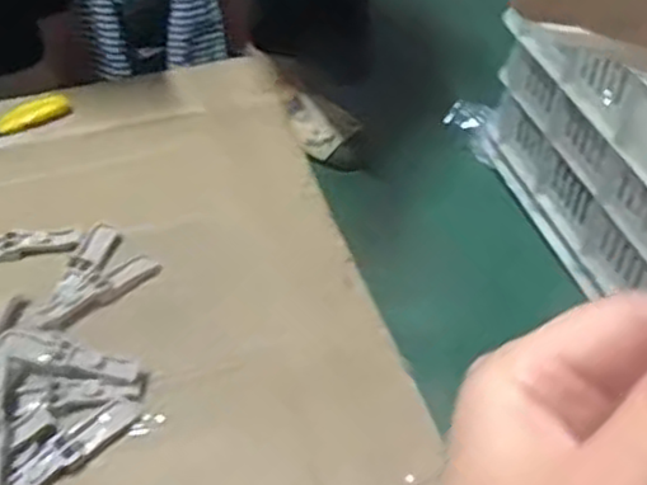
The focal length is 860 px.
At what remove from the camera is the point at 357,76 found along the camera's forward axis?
3.723 ft

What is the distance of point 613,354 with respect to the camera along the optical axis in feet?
0.710

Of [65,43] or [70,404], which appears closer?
[70,404]

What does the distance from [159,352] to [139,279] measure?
69mm

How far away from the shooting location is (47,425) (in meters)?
0.541

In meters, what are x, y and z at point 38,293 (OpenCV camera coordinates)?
(-0.209, 0.038, 0.634)

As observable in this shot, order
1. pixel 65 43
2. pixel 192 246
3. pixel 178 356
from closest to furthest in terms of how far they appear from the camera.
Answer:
1. pixel 178 356
2. pixel 192 246
3. pixel 65 43

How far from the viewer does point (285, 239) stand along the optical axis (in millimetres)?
671

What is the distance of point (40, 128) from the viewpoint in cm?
77.3

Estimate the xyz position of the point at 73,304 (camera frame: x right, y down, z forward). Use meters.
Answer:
(-0.177, 0.044, 0.611)

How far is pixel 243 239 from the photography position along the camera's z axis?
0.666m

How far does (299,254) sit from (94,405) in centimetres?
19.2

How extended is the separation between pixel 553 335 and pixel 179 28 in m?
0.987

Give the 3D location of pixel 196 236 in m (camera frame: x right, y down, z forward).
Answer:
(-0.099, -0.004, 0.669)

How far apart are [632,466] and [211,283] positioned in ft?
1.547

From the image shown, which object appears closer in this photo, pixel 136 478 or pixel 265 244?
pixel 136 478

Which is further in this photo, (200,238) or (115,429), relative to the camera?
(200,238)

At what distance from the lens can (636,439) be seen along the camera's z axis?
0.186 meters

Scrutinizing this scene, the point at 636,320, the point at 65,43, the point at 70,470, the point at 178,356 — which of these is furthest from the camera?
the point at 65,43

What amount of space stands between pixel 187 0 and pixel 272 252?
562mm

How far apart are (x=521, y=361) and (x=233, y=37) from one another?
0.994 meters

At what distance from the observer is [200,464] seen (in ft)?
1.780

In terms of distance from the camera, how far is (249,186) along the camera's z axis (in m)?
0.712
